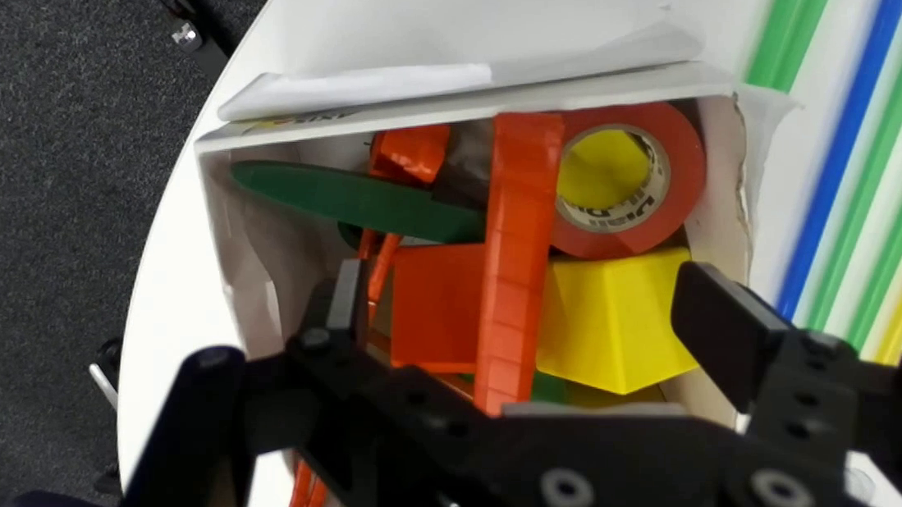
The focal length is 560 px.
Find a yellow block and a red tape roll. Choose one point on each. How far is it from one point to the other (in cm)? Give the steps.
Yellow block: pixel (611, 348), depth ≈ 21.0 cm
Red tape roll: pixel (611, 233), depth ≈ 21.6 cm
Offset across the image ≈ 4.3 cm
Depth offset = 21.6 - 21.0 = 0.6 cm
Distance = sqrt(offset across the image^2 + depth offset^2) = sqrt(4.3^2 + 0.6^2) = 4.3 cm
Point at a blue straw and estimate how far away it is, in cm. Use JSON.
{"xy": [870, 57], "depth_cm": 24.6}
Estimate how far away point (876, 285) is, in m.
0.286
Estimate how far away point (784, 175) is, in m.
0.270
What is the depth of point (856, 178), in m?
0.267
